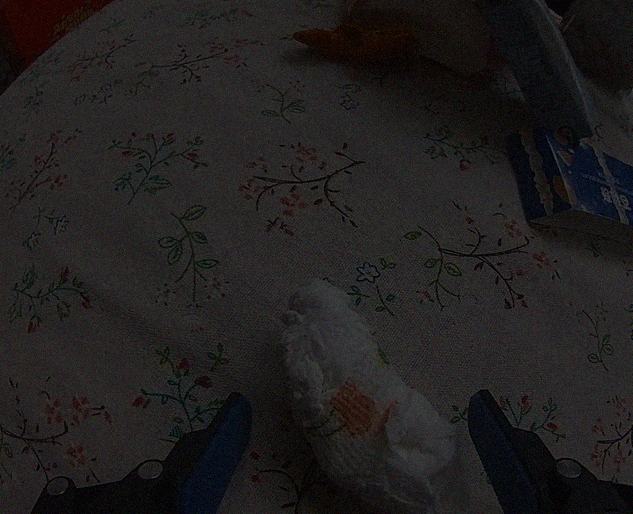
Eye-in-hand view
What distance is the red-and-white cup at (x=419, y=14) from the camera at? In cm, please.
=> about 16.8cm
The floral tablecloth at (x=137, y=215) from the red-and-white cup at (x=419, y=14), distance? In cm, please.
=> about 18.5cm
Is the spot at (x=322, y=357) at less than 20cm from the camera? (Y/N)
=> Y
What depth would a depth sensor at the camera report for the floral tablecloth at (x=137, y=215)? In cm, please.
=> about 14.2cm
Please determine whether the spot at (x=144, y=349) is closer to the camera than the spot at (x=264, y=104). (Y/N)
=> Y
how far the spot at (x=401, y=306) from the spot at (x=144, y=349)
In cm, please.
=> about 10.0cm
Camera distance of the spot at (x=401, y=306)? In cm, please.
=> about 13.2cm
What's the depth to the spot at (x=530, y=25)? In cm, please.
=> about 13.2cm
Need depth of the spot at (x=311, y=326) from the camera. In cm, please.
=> about 10.0cm
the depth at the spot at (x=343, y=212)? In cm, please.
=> about 14.8cm
